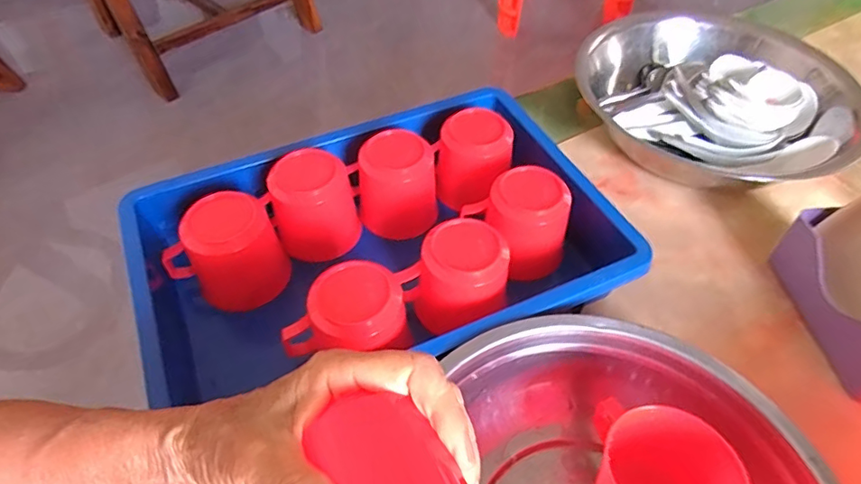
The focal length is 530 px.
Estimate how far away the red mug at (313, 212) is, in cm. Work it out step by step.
Edge pixels: (300, 149), (328, 261)
True span ~ 9.9 cm
Span in the image = sqrt((328 - 300)**2 + (261 - 149)**2) = 115 px
Depth = focal length * true span / span in the image = 530 * 9.9 / 115 = 45.6 cm
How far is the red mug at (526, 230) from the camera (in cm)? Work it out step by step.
Edge pixels: (493, 182), (559, 264)
True span ~ 8.9 cm
Span in the image = sqrt((559 - 493)**2 + (264 - 182)**2) = 105 px
Depth = focal length * true span / span in the image = 530 * 8.9 / 105 = 44.9 cm
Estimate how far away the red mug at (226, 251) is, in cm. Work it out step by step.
Edge pixels: (162, 262), (291, 263)
True span ~ 10.3 cm
Span in the image = sqrt((291 - 162)**2 + (263 - 262)**2) = 129 px
Depth = focal length * true span / span in the image = 530 * 10.3 / 129 = 42.3 cm
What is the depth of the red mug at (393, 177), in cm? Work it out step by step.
Edge pixels: (398, 128), (398, 240)
True span ~ 10.0 cm
Span in the image = 240 - 128 = 112 px
Depth = focal length * true span / span in the image = 530 * 10.0 / 112 = 47.3 cm
